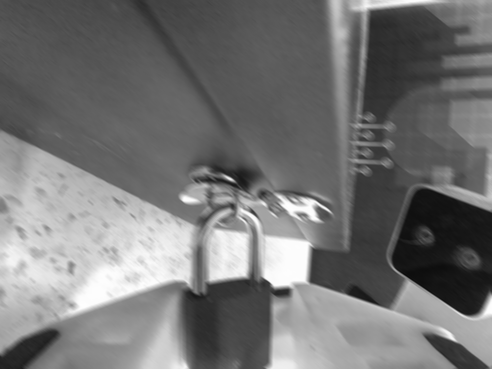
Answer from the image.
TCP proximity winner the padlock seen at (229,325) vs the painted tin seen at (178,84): The padlock.
